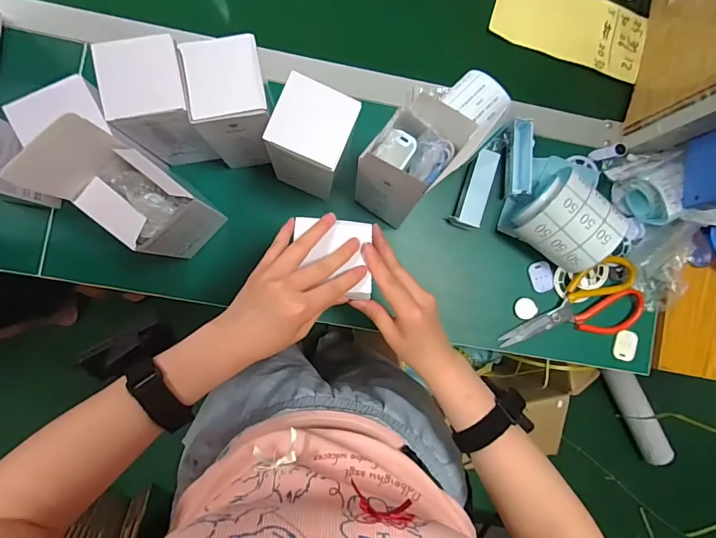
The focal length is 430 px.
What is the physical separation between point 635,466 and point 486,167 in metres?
1.51

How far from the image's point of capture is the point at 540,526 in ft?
1.15

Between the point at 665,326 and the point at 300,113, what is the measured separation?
55.2 centimetres

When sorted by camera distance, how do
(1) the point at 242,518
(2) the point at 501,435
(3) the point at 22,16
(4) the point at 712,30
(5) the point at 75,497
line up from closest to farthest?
1. (1) the point at 242,518
2. (5) the point at 75,497
3. (2) the point at 501,435
4. (4) the point at 712,30
5. (3) the point at 22,16

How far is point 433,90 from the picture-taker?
1.827 feet

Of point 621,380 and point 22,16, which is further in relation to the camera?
point 621,380

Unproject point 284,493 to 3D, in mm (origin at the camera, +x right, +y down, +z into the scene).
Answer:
(-52, 158, 300)

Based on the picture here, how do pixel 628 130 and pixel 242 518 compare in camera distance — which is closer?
pixel 242 518

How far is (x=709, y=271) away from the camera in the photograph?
600mm

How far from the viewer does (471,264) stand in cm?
57.0

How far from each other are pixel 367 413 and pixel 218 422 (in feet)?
0.52

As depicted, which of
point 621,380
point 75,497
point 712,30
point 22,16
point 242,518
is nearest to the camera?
point 242,518

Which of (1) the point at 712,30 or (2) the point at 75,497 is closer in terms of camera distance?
(2) the point at 75,497

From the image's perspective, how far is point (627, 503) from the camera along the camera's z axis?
1.29 meters

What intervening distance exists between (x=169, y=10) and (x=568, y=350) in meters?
1.06

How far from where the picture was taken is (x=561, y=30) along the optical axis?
585 millimetres

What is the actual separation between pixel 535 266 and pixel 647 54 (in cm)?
33.0

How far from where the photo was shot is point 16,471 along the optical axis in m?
0.29

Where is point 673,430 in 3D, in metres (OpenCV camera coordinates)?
(1.045, 0.534, 1.411)

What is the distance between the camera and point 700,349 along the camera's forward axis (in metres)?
0.58

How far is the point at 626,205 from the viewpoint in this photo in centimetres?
57.7

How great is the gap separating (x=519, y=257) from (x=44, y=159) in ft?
1.72

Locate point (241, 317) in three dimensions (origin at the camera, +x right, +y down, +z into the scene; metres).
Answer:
(-0.095, 0.039, 0.346)
